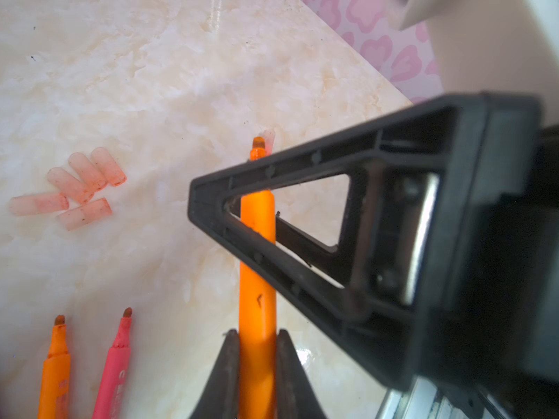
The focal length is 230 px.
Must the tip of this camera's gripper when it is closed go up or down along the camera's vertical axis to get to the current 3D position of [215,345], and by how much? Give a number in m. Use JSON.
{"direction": "down", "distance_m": 0.058}

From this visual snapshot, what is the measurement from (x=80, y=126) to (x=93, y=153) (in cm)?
4.4

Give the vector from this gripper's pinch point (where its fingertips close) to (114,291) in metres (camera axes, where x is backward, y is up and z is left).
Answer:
(-0.090, -0.014, 0.128)

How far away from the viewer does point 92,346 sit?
166 millimetres

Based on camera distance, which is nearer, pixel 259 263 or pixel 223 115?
pixel 259 263

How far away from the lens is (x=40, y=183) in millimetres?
194

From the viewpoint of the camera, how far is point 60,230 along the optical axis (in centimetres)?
18.5

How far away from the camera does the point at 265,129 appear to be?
12.23 inches

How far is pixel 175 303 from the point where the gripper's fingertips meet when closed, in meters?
0.134

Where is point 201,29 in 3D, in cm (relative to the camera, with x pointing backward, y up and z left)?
(-34.6, 25.6, 12.0)

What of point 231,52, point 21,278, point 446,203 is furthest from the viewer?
point 231,52

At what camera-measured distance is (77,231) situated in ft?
0.623

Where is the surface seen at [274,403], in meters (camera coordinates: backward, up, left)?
(-0.062, -0.048, 0.002)

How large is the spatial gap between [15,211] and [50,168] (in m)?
0.045

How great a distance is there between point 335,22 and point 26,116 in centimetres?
56.2

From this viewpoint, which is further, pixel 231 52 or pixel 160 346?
pixel 231 52

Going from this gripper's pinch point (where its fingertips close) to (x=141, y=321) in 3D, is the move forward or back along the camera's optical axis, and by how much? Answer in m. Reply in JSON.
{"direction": "forward", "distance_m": 0.090}

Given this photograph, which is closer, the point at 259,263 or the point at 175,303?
the point at 259,263

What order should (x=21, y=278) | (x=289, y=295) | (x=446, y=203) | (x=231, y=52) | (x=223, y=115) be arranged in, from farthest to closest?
(x=231, y=52) > (x=223, y=115) > (x=21, y=278) > (x=289, y=295) > (x=446, y=203)

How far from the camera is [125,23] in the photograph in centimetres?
30.0

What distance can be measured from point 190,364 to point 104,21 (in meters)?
0.399

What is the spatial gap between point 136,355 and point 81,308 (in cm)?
5.7

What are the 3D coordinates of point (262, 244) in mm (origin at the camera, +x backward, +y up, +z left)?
(-77, -11, 6)

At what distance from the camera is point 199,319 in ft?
0.653

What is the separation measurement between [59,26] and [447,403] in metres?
0.583

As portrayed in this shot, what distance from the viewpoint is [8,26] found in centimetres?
23.9

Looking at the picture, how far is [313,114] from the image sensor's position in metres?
0.355
